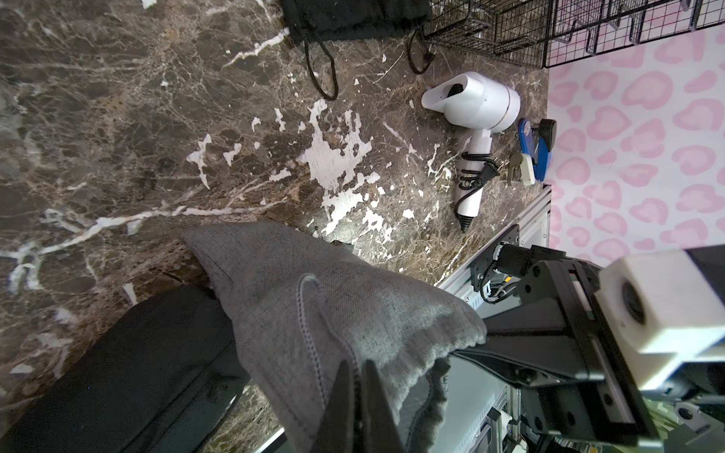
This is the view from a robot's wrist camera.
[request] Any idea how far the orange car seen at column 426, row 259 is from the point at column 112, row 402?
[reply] I'd need a view that shows the orange car, and this one doesn't.
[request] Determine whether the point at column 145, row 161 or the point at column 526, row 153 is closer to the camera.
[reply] The point at column 145, row 161.
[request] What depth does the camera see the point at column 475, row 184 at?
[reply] About 0.415 m.
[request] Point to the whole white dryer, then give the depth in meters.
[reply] column 478, row 102, 0.347 m
